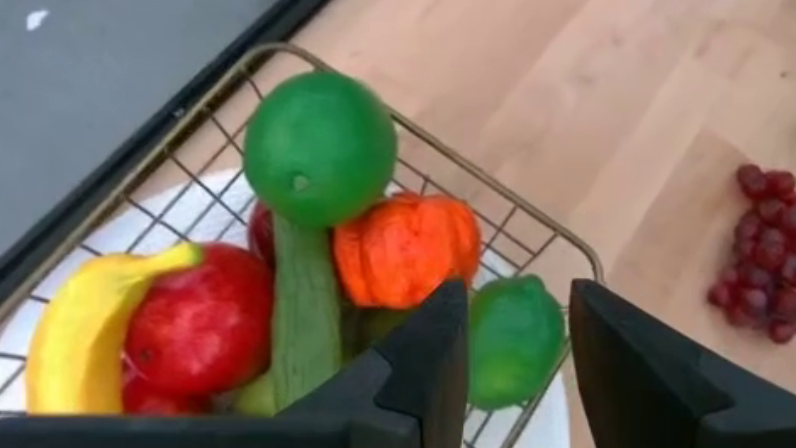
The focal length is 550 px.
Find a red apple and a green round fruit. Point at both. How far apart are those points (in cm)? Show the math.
Red apple: pixel (197, 343), depth ~ 26.2 cm
Green round fruit: pixel (321, 146), depth ~ 22.5 cm
Difference in the image plane ~ 11.4 cm
Depth difference = 26.2 - 22.5 = 3.7 cm
Straight-line distance = sqrt(difference in the image plane**2 + depth difference**2) = sqrt(11.4**2 + 3.7**2) = 12.0 cm
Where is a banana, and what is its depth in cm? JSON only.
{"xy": [73, 360], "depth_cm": 23.9}
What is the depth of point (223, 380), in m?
0.27
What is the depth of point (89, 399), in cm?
24.7
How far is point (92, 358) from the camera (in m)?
0.24
